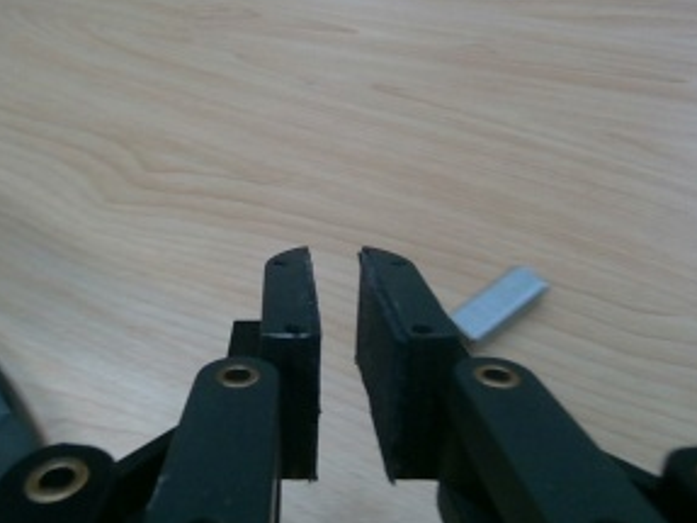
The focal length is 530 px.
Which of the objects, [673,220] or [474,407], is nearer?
[474,407]

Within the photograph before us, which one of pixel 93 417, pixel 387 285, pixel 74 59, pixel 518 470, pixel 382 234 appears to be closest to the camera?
pixel 518 470

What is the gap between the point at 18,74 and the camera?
312 mm

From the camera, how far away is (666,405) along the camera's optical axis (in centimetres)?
16.8

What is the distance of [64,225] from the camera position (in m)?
0.22

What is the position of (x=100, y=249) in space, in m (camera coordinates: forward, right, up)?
(0.213, -0.105, 0.005)

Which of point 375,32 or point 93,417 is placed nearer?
point 93,417

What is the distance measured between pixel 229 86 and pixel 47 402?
7.71 inches

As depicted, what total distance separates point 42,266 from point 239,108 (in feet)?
0.43

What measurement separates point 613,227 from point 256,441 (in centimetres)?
19.7

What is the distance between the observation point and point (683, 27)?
0.32 metres

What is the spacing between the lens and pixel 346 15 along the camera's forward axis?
343 mm

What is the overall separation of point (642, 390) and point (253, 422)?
0.495ft

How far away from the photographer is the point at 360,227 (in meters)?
0.22

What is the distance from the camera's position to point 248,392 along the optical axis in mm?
65

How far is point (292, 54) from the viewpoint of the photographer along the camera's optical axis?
1.026ft

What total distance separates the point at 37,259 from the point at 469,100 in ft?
0.72

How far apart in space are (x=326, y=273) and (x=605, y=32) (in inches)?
9.25

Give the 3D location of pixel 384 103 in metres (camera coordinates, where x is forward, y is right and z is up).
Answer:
(0.277, 0.018, 0.082)

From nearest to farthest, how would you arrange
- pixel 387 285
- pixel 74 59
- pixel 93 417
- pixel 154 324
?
1. pixel 387 285
2. pixel 93 417
3. pixel 154 324
4. pixel 74 59

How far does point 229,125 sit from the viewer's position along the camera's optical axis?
0.881 feet

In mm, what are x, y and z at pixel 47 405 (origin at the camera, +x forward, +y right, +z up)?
(167, -101, -48)

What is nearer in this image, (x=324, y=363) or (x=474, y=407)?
(x=474, y=407)
